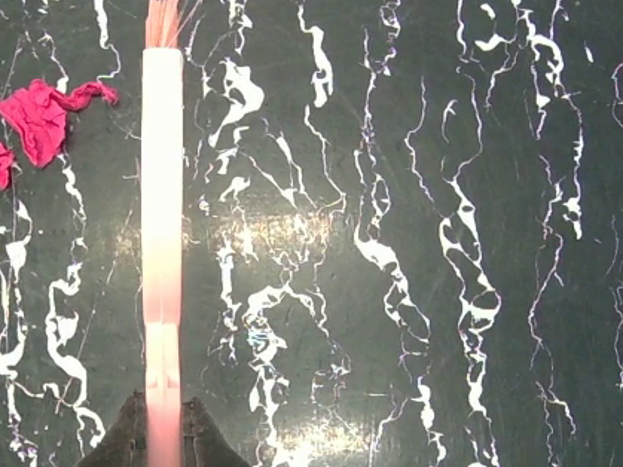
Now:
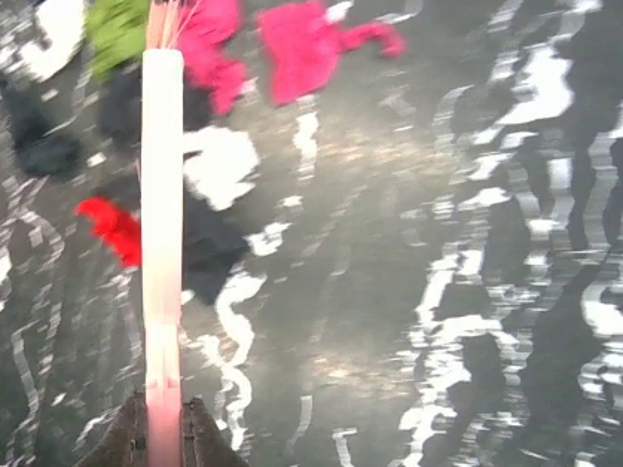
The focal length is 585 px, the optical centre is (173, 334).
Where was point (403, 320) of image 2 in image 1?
[207, 313]
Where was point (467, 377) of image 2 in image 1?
[283, 344]
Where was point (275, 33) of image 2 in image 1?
[17, 118]
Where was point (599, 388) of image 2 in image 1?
[398, 316]
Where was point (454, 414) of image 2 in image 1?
[286, 382]
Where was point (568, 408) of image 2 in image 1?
[380, 342]
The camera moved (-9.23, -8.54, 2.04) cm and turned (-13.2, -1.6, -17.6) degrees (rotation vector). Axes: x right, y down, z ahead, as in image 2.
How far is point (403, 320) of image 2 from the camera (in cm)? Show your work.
In image 1: (207, 313)
Lens distortion: small
Without the rotation = (207, 313) rotated by (13.2, 1.6, 17.6) degrees = (251, 191)
Shift in x = 251 - 403 = -152 px
Pixels from centre = 251 - 173 = 78 px
Depth = (focal length * move right - pixels from centre * move ahead) / shift = (585 * (-9.23) - 78 * 2.04) / (-152) = (-5399.55 - 159.12) / (-152) = -5558.67 / (-152) = 36.6 cm
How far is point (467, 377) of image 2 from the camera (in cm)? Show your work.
In image 1: (283, 344)
Lens distortion: small
Without the rotation = (283, 344) rotated by (13.2, 1.6, 17.6) degrees = (314, 246)
Shift in x = 314 - 467 = -153 px
Pixels from centre = 314 - 173 = 141 px
Depth = (focal length * move right - pixels from centre * move ahead) / shift = (585 * (-9.23) - 141 * 2.04) / (-153) = (-5399.55 - 287.64) / (-153) = -5687.19 / (-153) = 37.2 cm
